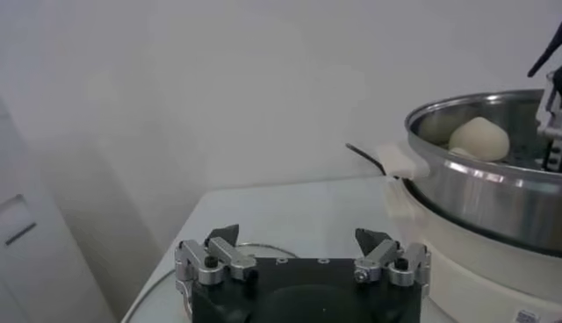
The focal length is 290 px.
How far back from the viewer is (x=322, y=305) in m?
0.127

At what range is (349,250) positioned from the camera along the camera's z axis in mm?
497

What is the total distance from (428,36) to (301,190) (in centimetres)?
42.5

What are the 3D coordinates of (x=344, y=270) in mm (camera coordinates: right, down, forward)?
(33, 58, 155)

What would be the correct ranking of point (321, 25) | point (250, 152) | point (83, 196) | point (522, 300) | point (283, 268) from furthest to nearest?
point (83, 196)
point (250, 152)
point (321, 25)
point (522, 300)
point (283, 268)

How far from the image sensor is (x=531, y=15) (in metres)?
0.556

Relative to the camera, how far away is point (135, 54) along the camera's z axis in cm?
63.6

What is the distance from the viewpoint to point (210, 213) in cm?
66.3

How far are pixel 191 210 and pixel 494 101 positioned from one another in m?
0.705

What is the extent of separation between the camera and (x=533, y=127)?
41.5 cm

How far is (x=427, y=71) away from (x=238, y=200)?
0.513 metres

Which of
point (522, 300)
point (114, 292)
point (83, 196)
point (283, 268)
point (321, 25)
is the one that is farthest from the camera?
point (114, 292)

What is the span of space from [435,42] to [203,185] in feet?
2.055

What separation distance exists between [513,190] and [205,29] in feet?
1.963

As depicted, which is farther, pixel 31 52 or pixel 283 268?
pixel 31 52

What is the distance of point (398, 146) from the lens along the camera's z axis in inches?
13.92

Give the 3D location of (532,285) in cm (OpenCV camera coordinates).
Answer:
(22.6, 11.1, 25.9)

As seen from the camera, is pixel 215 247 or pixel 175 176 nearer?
pixel 215 247

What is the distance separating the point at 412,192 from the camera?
1.140 feet

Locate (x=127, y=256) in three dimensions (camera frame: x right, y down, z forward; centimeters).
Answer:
(-46.7, 28.3, 86.5)

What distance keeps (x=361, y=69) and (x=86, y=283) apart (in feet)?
2.729

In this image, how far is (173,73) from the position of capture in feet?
2.125

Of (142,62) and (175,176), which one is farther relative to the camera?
(175,176)
